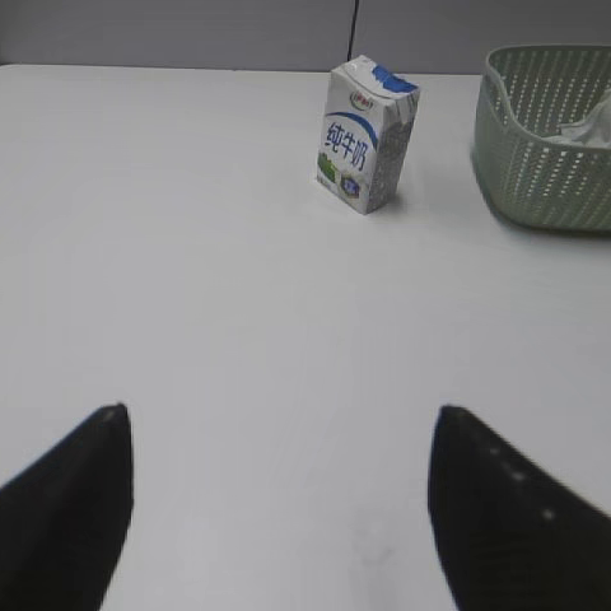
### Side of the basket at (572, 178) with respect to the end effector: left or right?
Right

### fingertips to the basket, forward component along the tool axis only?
364 millimeters

